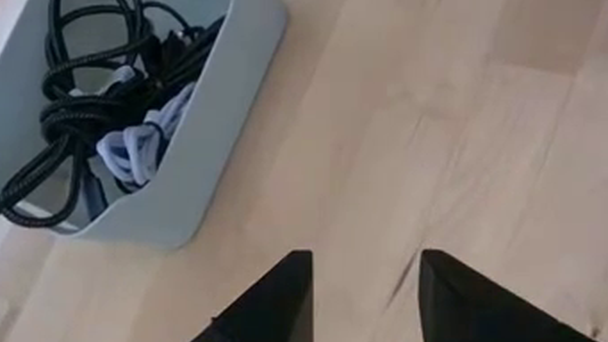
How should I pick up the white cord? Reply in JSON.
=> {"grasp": "pinch the bundled loops", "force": "gentle", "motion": "lift slowly", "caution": "avoid snagging the neighbouring cables"}
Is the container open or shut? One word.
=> Open
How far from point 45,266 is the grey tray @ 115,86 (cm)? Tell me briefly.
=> The grey tray @ 115,86 and point 45,266 sit about 14.5 centimeters from each other.
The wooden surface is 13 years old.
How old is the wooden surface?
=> 13 years old
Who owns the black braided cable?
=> The photo can't show who owns it.
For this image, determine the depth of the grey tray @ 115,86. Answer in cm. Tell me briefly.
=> The grey tray @ 115,86 lies at roughly 34.6 centimeters from the camera.
